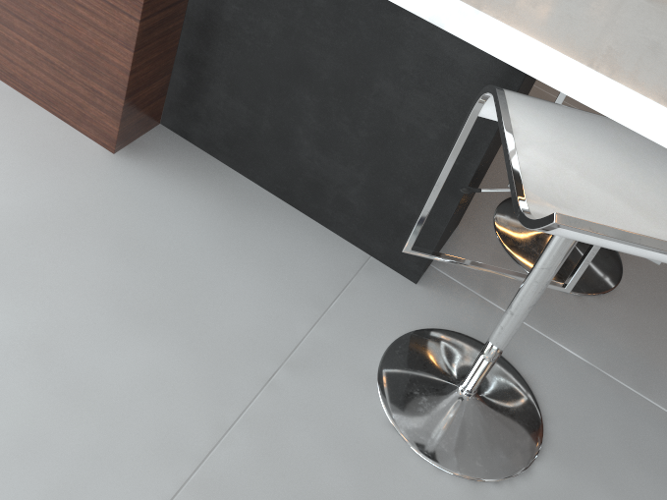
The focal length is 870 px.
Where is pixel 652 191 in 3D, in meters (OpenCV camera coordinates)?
(0.50, -0.09, 1.38)

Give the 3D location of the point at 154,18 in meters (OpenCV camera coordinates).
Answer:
(-0.38, -0.49, 1.80)

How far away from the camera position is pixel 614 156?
141 centimetres

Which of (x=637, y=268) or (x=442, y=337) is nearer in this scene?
(x=442, y=337)

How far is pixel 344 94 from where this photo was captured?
6.00 ft

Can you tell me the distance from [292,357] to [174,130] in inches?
27.4

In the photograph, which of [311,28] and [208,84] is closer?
[311,28]

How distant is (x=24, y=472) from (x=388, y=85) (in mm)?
978

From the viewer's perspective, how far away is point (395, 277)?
2.01m

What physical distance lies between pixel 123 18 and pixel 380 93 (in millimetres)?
567

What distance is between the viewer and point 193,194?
1.99 metres

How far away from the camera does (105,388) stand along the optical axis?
5.19 feet

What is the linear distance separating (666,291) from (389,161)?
884mm

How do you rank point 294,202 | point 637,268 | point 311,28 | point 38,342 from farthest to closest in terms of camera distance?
point 637,268 → point 294,202 → point 311,28 → point 38,342

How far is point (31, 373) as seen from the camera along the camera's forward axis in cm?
156

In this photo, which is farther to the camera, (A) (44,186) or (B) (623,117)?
(A) (44,186)

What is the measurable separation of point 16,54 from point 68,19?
0.22 meters

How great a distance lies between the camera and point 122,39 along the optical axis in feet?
5.93

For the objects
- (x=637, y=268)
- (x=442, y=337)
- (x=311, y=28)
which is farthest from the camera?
(x=637, y=268)

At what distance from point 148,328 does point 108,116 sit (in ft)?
1.77

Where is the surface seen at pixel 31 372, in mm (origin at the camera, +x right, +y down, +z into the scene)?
(-532, 215, 1558)

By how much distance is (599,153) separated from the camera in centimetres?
140

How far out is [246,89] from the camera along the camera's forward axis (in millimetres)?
1949
